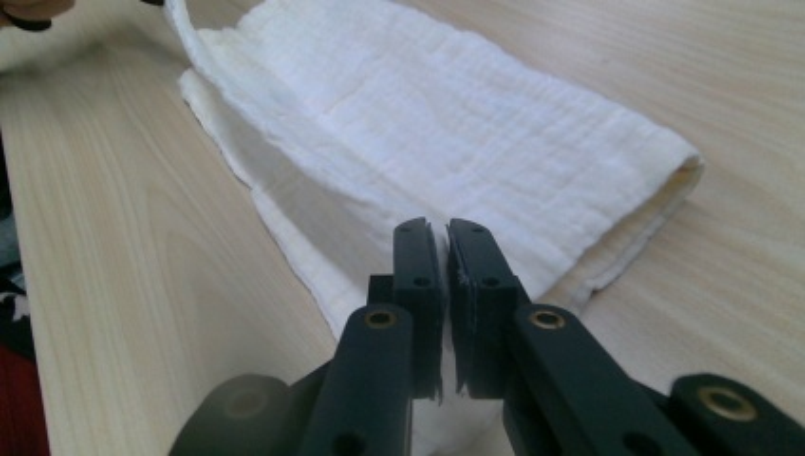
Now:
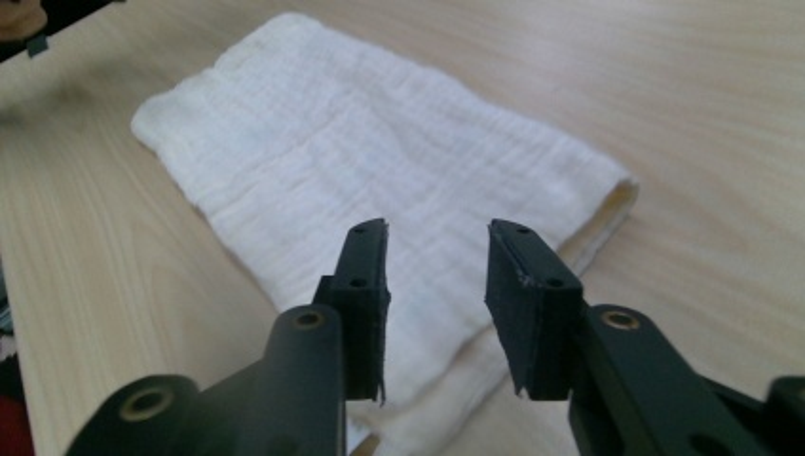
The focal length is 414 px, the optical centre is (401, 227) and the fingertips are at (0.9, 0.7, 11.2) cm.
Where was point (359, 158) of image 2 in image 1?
[389, 126]
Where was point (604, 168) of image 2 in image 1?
[670, 142]
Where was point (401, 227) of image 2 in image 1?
[432, 196]
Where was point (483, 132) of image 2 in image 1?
[528, 100]
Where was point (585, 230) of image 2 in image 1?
[638, 213]
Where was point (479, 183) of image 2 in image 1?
[522, 154]
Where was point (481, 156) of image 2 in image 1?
[525, 126]
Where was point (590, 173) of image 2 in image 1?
[654, 147]
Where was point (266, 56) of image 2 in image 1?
[291, 17]
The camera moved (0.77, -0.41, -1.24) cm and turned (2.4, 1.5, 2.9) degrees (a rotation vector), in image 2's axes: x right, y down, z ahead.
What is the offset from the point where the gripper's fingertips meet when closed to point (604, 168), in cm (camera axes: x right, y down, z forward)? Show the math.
Same point in image 1: (670, 142)
Lens distortion: small
Corrected for the turn = (670, 142) rotated by (-2.4, -1.5, -2.9) degrees = (649, 148)
Shift in x = 649 - 604 = 45 px
Pixels from centre = 649 - 401 = 248 px
Depth = (focal length · move right - pixels from centre · move ahead) / shift = (414 · 0.77 - 248 · (-1.24)) / 45 = (318.78 - (-307.52)) / 45 = 626.3 / 45 = 13.9 cm
Right of the camera = (x - centre x) · depth / focal length = (604 - 401) · 13.9 / 414 = 6.8 cm
Down from the camera = (y - centre y) · depth / focal length = (168 - 227) · 13.9 / 414 = -2.0 cm
From the fingertips = (right, down, depth) - fingertips = (6.8, -2.0, 13.9) - (0.9, 0.7, 11.2) = (5.9, -2.7, 2.7) cm
Would the fingertips close on that exact spot? no
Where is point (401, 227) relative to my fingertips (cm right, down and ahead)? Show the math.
Same point in image 1: (432, 196)
Lens distortion: small
Corrected for the turn = (432, 196) rotated by (-2.4, -1.5, -2.9) degrees = (420, 212)
Shift in x = 420 - 401 = 19 px
Pixels from centre = 420 - 401 = 19 px
Depth = (focal length · move right - pixels from centre · move ahead) / shift = (414 · 0.77 - 19 · (-1.24)) / 19 = (318.78 - (-23.56)) / 19 = 342.34 / 19 = 18.0 cm
Right of the camera = (x - centre x) · depth / focal length = (401 - 401) · 18.0 / 414 = 0.0 cm
Down from the camera = (y - centre y) · depth / focal length = (227 - 227) · 18.0 / 414 = 0.0 cm
From the fingertips = (right, down, depth) - fingertips = (0.0, 0.0, 18.0) - (0.9, 0.7, 11.2) = (-0.9, -0.7, 6.8) cm
Would the fingertips close on that exact spot? no
